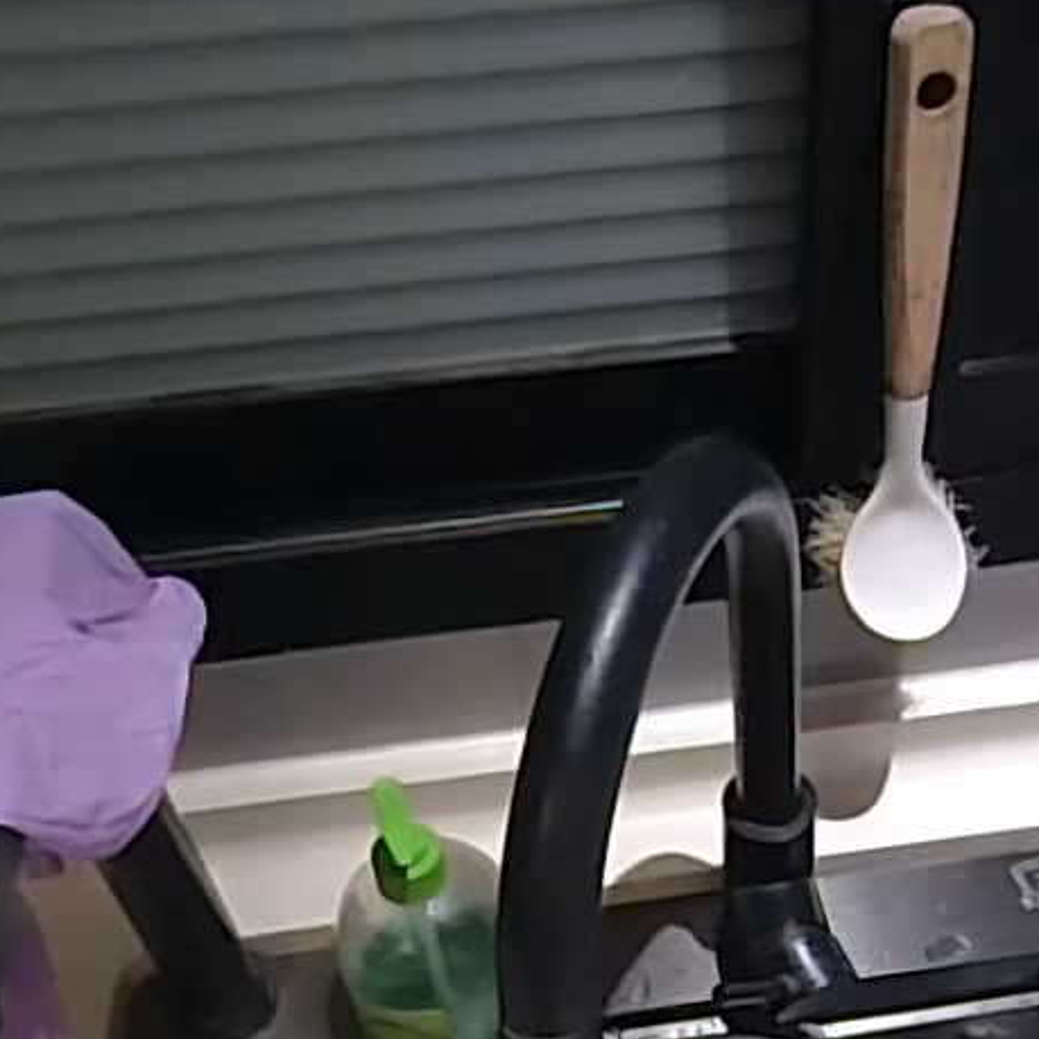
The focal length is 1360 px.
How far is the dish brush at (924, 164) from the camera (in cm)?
52.6
